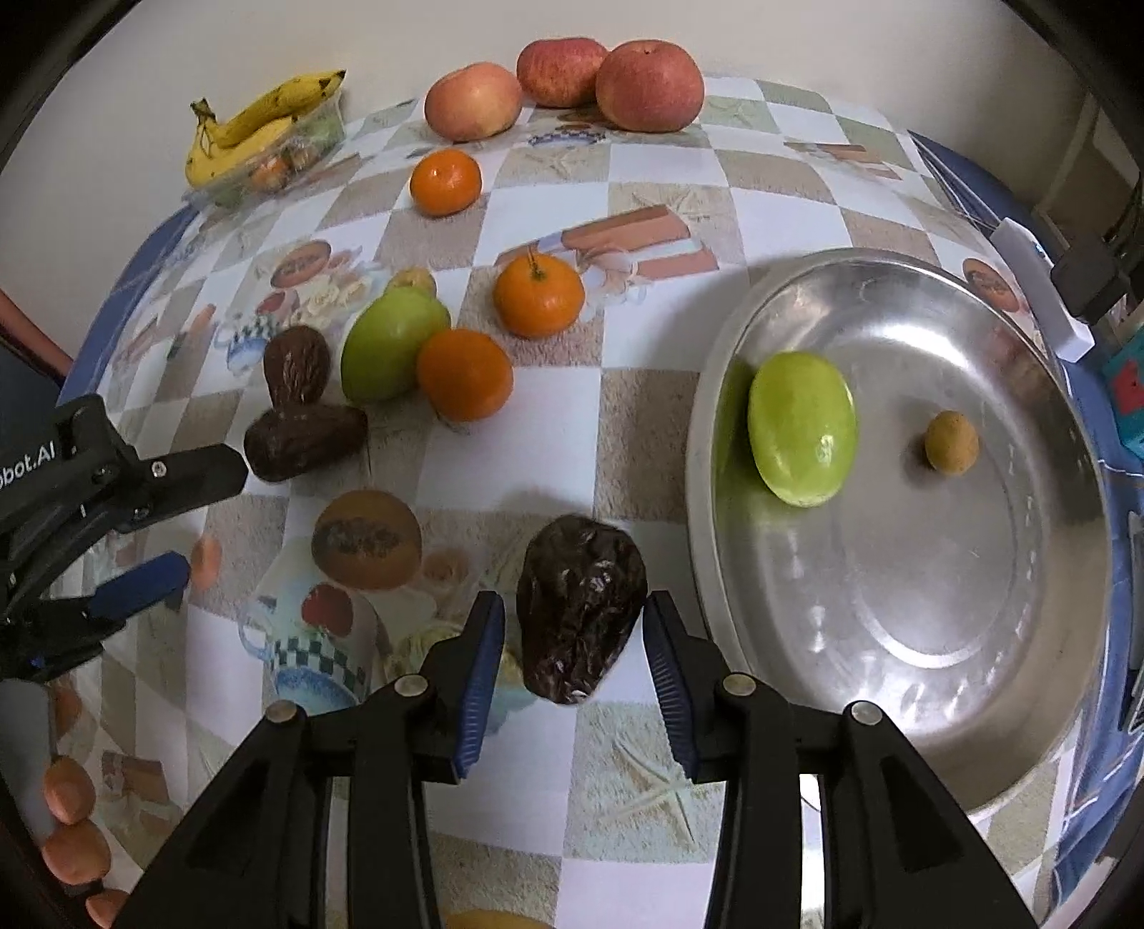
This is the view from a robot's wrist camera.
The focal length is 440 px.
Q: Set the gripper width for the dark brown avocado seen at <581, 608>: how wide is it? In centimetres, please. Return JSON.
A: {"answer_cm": 3.3}
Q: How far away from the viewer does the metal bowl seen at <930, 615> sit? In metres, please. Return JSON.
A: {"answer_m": 0.124}
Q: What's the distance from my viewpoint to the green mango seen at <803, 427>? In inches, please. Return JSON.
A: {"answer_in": 4.7}
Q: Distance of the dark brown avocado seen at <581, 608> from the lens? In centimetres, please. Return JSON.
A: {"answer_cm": 10.7}
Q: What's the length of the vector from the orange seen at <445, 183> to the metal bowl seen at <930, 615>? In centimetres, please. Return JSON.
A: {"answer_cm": 30.2}
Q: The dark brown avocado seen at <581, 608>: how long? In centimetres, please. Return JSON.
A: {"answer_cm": 5.1}
